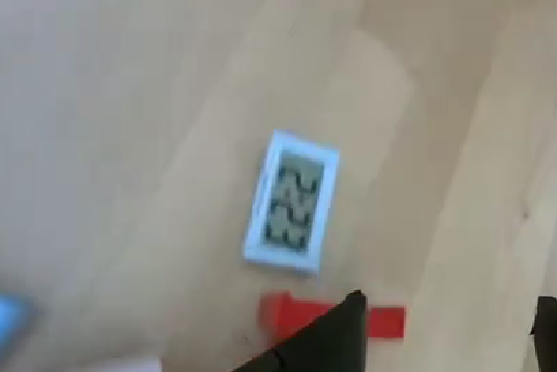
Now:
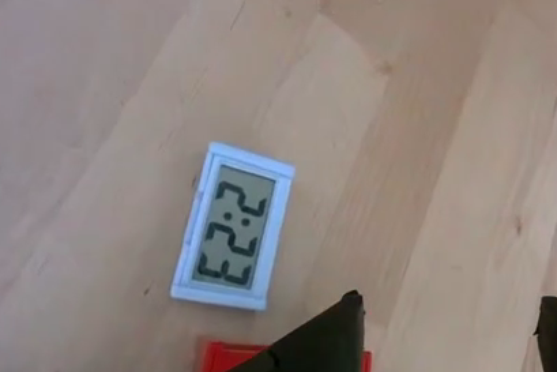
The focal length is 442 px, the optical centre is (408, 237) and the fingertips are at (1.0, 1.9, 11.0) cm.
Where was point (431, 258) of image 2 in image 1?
[450, 236]
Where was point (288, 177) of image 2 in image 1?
[333, 163]
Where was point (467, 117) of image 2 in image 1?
[480, 116]
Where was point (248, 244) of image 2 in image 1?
[303, 217]
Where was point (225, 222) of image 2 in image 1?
[285, 198]
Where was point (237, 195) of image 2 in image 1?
[295, 176]
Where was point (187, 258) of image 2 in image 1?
[256, 227]
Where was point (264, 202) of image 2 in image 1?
[316, 182]
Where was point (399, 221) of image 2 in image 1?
[424, 203]
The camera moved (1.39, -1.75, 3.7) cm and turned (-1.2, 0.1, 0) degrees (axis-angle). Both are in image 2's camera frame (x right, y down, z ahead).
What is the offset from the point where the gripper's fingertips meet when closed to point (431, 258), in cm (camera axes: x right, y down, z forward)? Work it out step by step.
Match in image 1: (450, 236)
Lens distortion: small
With the camera's turn undone = (450, 236) rotated by (1.2, -0.1, 0) degrees = (449, 227)
Shift in y = 227 − 258 = -31 px
Pixels from centre = 227 − 237 = -10 px
Depth = (focal length × move down − pixels from centre × move ahead) / shift = (442 × (-1.75) − (-10) × 3.7) / (-31) = (-773.5 − (-37)) / (-31) = -736.5 / (-31) = 23.8 cm
Right of the camera = (x − centre x) × depth / focal length = (431 − 408) × 23.8 / 442 = 1.2 cm
Down from the camera = (y − centre y) × depth / focal length = (258 − 237) × 23.8 / 442 = 1.1 cm
From the fingertips = (right, down, depth) − fingertips = (1.2, 1.1, 23.8) − (1.0, 1.9, 11.0) = (0.2, -0.8, 12.8) cm
Between the fingers? no
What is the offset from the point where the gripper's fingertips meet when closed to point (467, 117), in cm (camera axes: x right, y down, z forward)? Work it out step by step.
Match in image 1: (480, 116)
Lens distortion: small
With the camera's turn undone = (480, 116) rotated by (1.2, -0.1, 0) degrees = (480, 106)
Shift in x = 480 − 467 = 13 px
Pixels from centre = 480 − 408 = 72 px
Depth = (focal length × move right − pixels from centre × move ahead) / shift = (442 × 1.39 − 72 × 3.7) / 13 = (614.38 − 266.4) / 13 = 347.98 / 13 = 26.8 cm
Right of the camera = (x − centre x) × depth / focal length = (467 − 408) × 26.8 / 442 = 3.6 cm
Down from the camera = (y − centre y) × depth / focal length = (117 − 237) × 26.8 / 442 = -7.3 cm
From the fingertips = (right, down, depth) − fingertips = (3.6, -7.3, 26.8) − (1.0, 1.9, 11.0) = (2.6, -9.2, 15.8) cm
Between the fingers? no
